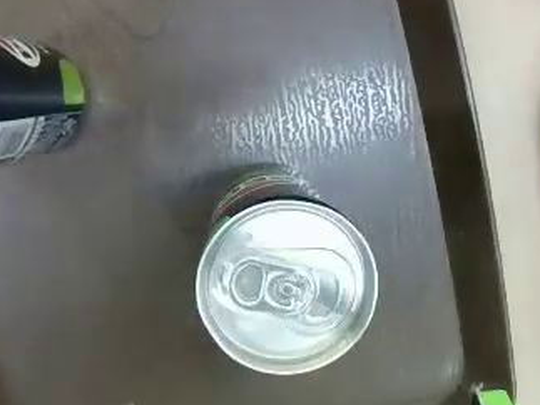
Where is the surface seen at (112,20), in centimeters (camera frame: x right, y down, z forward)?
(-7.3, -8.5, 26.8)

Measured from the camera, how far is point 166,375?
298mm

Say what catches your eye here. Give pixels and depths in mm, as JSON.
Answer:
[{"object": "brown tray", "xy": [176, 37], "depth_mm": 270}]

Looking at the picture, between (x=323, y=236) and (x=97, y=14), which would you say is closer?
(x=323, y=236)

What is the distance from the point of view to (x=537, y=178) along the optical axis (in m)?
0.291

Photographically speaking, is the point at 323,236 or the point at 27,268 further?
the point at 27,268

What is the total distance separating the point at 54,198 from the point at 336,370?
0.546 ft

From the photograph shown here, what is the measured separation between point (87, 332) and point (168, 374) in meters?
0.046

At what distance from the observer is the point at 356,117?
0.280 meters

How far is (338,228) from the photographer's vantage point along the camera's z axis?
16.5cm

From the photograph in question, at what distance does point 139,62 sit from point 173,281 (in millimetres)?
106

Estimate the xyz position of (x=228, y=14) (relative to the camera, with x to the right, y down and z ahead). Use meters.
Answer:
(-0.020, -0.087, 0.269)

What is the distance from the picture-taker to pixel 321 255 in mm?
166

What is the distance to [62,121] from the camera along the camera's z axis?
0.239 m

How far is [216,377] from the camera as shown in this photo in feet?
0.981

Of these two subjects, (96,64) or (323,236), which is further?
(96,64)

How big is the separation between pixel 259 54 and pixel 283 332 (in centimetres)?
14.8

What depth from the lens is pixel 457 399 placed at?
0.305 metres
